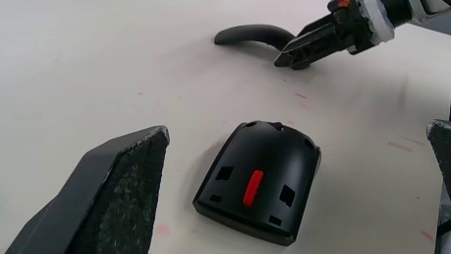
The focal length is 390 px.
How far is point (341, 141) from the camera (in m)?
0.309
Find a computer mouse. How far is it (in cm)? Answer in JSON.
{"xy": [254, 190], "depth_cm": 20.6}
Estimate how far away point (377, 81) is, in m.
0.438
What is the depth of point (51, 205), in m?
0.062
